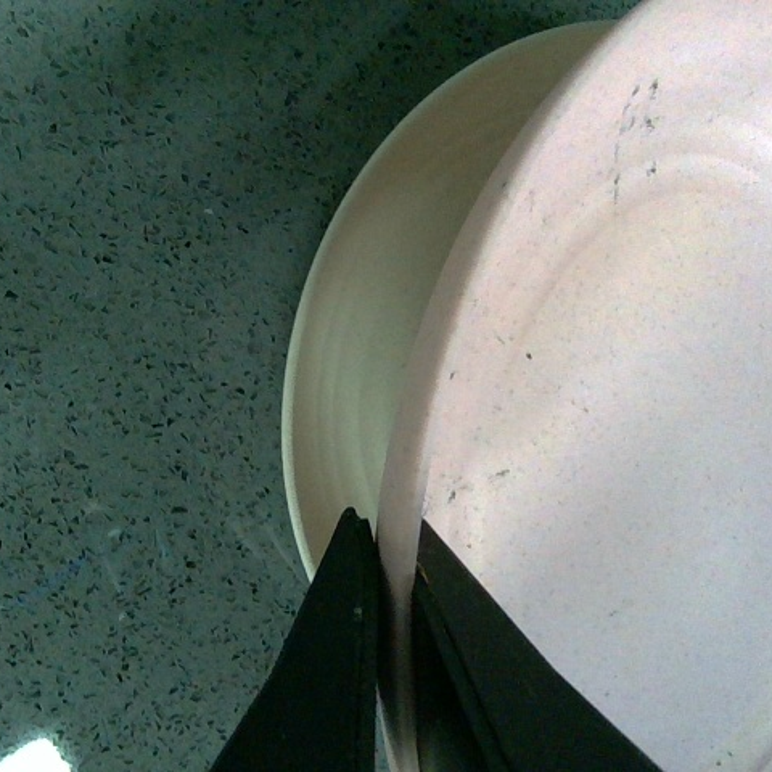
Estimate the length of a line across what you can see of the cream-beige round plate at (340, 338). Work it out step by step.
Actual size ≈ 13.3 cm
Opposite edges: (288, 510), (507, 46)
Size in pixels = √((507 - 288)² + (510 - 46)²) = 513 px
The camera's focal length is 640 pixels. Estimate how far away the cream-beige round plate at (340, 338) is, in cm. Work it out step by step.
Distance from the camera = focal length · actual size / size in pixels = 640 · 13.3 / 513 = 16.6 cm
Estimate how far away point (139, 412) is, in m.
0.176
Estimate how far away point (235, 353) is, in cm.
18.3
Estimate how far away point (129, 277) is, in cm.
17.3
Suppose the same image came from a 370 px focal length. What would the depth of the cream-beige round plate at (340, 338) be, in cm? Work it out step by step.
Distance from the camera = focal length · actual size / size in pixels = 370 · 13.3 / 513 = 9.6 cm
